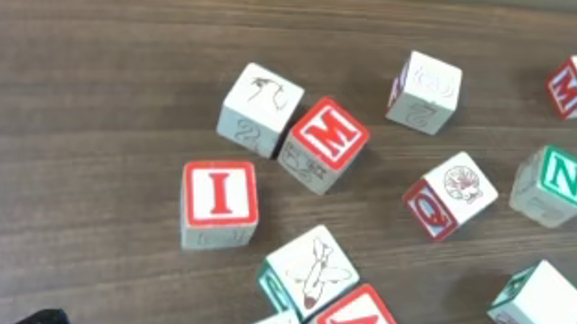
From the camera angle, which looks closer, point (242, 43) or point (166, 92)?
point (166, 92)

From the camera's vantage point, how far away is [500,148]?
0.347 metres

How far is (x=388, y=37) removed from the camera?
14.47 inches

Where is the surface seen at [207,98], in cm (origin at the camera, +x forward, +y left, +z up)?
(32.1, 4.1, 3.4)

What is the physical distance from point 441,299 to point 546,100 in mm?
162

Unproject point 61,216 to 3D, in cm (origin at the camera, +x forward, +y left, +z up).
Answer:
(28.0, 9.9, -2.4)

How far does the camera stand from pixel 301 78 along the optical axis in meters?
0.340

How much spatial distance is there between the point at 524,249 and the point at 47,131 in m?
0.252

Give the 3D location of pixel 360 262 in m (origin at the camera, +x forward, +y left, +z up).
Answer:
(0.298, -0.036, -0.050)

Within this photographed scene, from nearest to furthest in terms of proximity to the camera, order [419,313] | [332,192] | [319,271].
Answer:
[319,271] → [419,313] → [332,192]

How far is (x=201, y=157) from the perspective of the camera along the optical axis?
0.306 meters

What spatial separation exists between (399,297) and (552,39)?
0.751 feet

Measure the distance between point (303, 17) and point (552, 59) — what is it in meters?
0.177

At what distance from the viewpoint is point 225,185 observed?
268 mm

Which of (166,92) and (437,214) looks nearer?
(437,214)

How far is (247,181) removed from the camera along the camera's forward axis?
27.1 cm

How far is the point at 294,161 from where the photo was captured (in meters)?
0.300

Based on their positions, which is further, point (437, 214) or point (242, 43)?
point (242, 43)

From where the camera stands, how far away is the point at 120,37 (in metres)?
0.328

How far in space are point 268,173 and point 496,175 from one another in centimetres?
13.4

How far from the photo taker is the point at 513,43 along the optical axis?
390 millimetres

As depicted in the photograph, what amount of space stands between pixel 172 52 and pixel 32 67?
6.8cm

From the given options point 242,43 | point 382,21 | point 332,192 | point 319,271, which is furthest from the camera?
point 382,21
